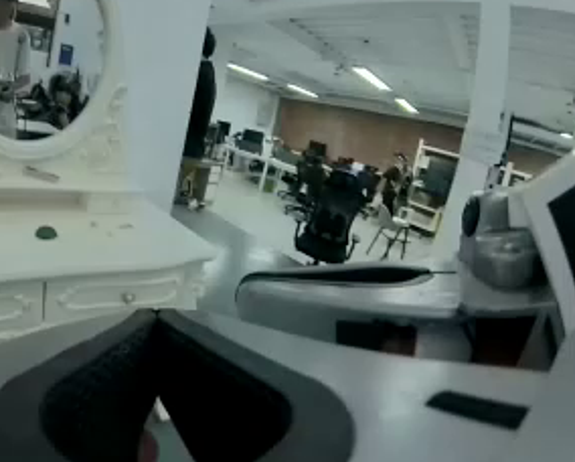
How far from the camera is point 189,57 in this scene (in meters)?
1.023

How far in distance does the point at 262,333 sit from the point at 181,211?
3705 millimetres

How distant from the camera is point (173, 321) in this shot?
9.9 cm

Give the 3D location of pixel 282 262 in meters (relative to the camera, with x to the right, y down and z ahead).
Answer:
(-0.050, 0.336, 3.457)

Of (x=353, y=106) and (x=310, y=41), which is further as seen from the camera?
(x=353, y=106)

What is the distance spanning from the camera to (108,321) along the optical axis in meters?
0.088

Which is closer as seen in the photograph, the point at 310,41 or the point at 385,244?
the point at 310,41

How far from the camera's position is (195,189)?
3751 millimetres

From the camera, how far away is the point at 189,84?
1.076 meters

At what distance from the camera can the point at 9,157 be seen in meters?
0.592

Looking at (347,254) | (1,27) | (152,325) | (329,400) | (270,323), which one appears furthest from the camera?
(347,254)

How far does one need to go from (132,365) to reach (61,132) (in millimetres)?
923

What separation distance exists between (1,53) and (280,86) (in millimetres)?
4948

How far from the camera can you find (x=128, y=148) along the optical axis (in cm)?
92.2

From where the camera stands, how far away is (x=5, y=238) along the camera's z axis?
49.5 cm

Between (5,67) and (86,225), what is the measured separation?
0.533 m

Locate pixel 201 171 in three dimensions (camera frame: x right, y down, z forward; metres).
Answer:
(-1.061, -0.750, 3.772)

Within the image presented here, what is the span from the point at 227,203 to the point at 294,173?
142.6 centimetres

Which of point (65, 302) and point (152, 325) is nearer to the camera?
point (152, 325)

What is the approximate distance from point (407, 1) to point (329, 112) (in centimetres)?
355.6

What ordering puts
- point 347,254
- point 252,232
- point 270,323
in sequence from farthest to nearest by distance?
point 252,232 → point 347,254 → point 270,323

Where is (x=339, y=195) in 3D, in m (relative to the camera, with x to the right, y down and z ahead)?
(0.542, -0.358, 3.385)

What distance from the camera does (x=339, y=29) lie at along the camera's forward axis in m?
3.726
